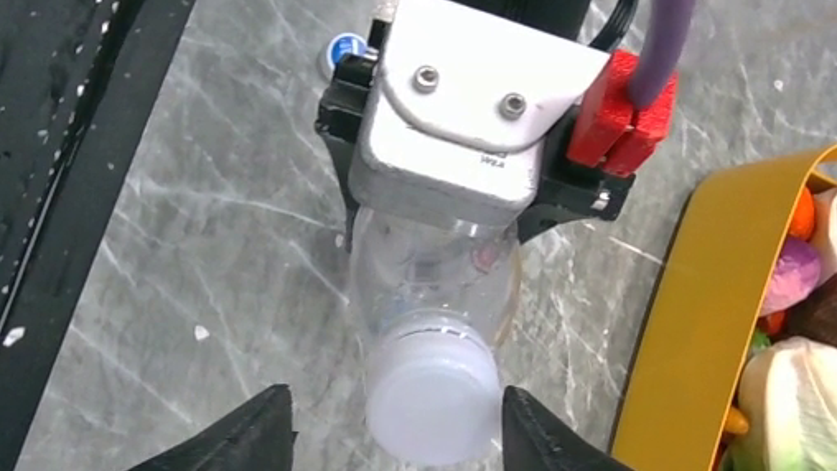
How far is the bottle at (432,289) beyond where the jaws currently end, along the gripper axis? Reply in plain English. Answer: It's 0.037 meters.
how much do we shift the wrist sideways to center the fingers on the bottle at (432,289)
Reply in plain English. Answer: Maybe 0.009 meters to the right.
